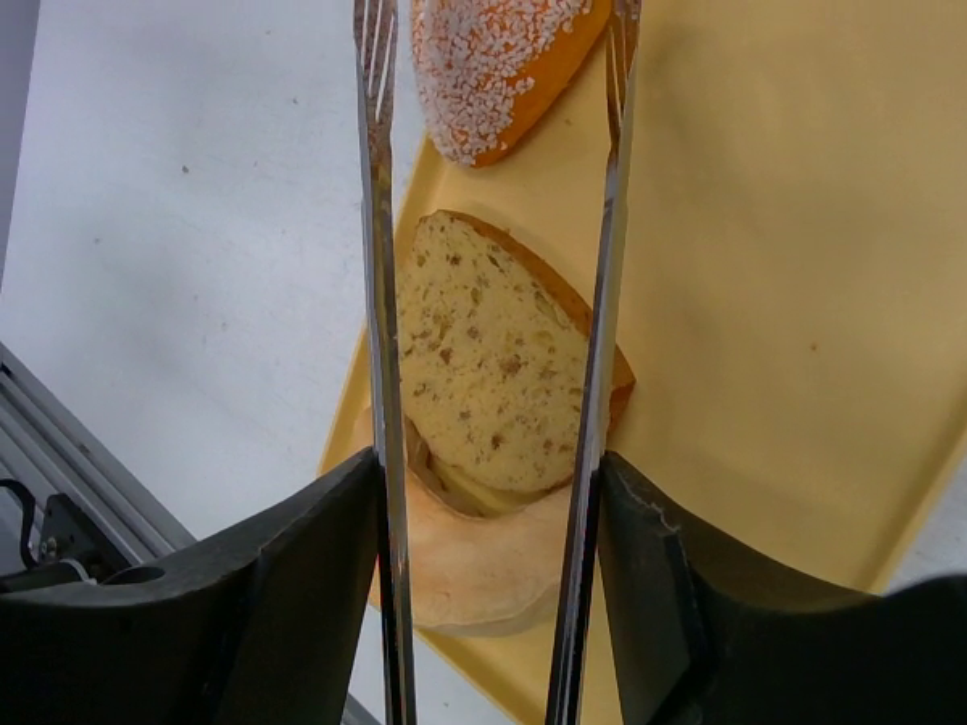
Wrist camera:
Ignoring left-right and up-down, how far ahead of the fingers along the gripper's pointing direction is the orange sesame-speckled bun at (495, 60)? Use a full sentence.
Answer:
The gripper's remaining advance to be level with the orange sesame-speckled bun at (495, 60) is 13.5 centimeters.
